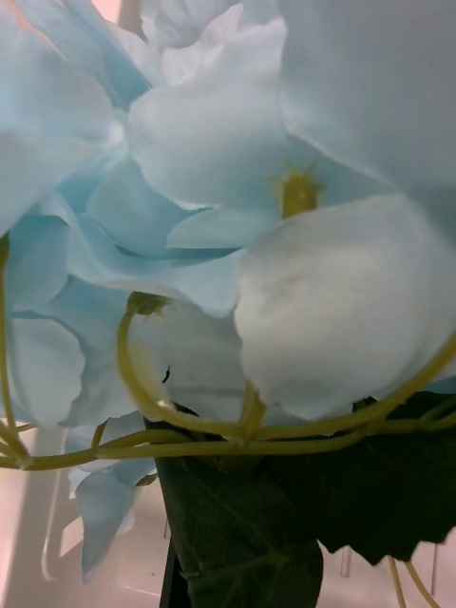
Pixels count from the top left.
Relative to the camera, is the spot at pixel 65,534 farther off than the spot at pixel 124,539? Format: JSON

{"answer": false}

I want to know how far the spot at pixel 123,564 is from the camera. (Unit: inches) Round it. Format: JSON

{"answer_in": 9}

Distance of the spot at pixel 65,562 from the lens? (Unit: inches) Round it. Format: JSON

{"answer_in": 7}

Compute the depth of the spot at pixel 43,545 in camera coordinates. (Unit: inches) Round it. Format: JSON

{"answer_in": 7}

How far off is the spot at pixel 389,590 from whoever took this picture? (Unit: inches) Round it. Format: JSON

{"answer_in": 8}

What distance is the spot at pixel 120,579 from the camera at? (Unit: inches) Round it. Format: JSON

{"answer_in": 9}

